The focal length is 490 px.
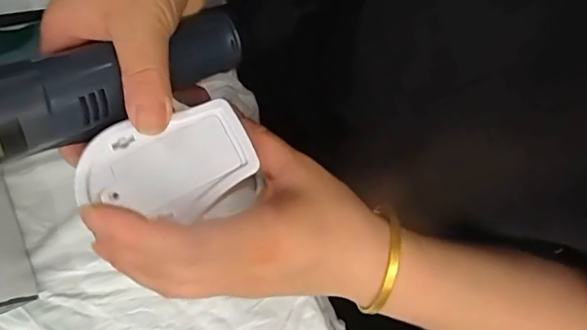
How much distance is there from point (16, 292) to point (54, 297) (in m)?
0.025

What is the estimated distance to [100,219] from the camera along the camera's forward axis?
0.684 ft

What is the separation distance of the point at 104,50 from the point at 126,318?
202mm

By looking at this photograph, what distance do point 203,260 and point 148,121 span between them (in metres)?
0.073

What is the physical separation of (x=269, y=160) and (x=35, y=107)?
119mm

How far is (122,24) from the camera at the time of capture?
233 mm

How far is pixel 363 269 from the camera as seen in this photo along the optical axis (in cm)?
26.2

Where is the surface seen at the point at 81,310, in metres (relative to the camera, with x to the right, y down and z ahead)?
(-0.155, 0.105, 0.355)

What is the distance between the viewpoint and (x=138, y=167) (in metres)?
0.249

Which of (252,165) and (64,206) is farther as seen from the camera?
(64,206)

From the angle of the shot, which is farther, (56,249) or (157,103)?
(56,249)

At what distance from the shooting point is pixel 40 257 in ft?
1.179

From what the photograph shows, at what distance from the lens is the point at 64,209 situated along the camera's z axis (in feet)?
1.223

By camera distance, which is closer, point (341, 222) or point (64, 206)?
point (341, 222)

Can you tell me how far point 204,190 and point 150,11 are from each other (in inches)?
3.69

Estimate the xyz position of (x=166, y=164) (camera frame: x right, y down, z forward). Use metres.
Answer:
(-0.067, -0.001, 0.253)

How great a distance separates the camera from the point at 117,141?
24.7cm

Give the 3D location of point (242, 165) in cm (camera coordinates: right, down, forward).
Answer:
(-2.8, 0.0, 25.8)

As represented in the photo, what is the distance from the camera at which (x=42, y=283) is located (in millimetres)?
358

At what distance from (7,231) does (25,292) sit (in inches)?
1.83

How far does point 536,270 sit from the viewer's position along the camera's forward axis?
1.018ft
